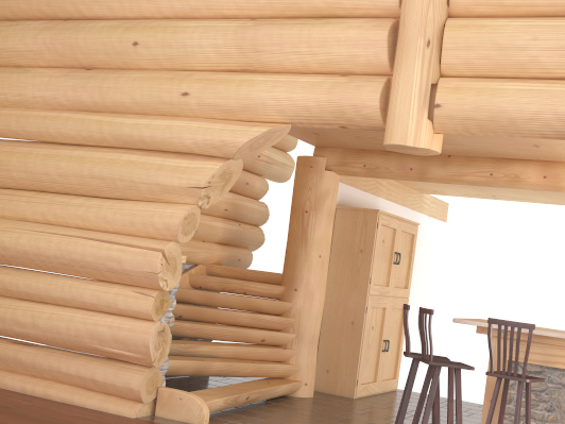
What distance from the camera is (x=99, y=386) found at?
855 cm

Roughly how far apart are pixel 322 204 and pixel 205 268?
1717 millimetres

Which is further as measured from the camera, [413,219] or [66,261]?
[413,219]

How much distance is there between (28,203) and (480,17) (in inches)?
181

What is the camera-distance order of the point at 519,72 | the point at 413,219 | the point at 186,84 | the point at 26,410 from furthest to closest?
the point at 413,219, the point at 186,84, the point at 26,410, the point at 519,72

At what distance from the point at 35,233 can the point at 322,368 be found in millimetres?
4635

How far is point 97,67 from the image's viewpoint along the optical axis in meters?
9.10

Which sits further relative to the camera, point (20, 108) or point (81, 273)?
point (20, 108)

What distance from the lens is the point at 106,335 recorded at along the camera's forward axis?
335 inches

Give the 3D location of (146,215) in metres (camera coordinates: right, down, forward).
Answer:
(-1.26, 0.03, 8.62)

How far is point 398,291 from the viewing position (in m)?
13.1

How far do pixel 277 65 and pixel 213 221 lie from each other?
12.9 feet

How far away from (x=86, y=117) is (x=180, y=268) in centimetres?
172

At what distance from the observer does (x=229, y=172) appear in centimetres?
860

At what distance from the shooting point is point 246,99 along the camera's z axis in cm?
823

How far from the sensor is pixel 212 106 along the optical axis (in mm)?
8395

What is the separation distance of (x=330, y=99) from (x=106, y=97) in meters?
2.26

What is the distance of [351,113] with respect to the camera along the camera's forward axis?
7.86 meters

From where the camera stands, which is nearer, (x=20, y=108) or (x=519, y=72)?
(x=519, y=72)

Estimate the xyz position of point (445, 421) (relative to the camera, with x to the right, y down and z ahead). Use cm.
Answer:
(188, 242, 1097)

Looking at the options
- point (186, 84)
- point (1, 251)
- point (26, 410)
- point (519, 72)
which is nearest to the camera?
point (519, 72)

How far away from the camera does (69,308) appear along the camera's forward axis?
29.0ft

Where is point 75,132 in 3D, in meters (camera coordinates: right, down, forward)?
(-1.99, -0.77, 9.01)
